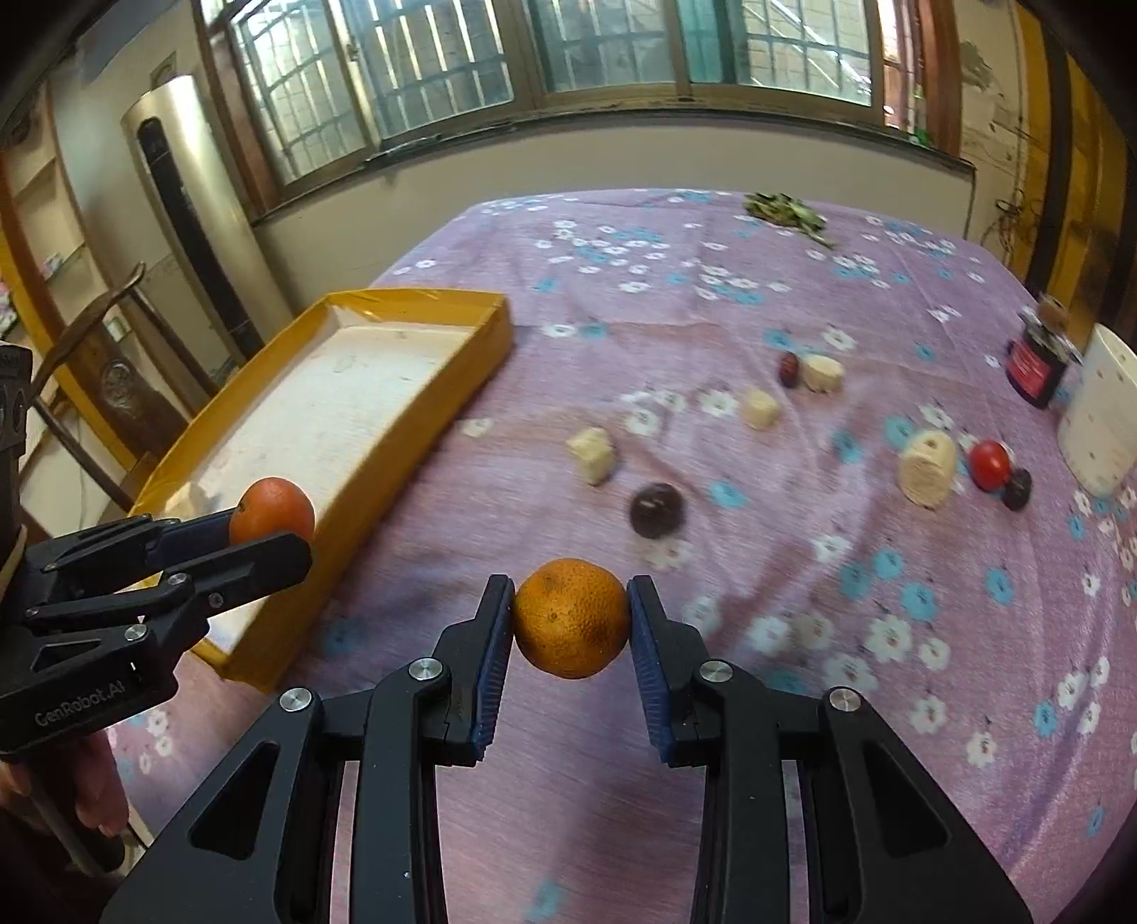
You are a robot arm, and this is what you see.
**Question:** Quick check: width of the dark purple round fruit, in millimeters?
**Answer:** about 26 millimeters

**Question:** Can you tell how far the dark purple round fruit is from the camera, in millimeters?
**Answer:** about 192 millimeters

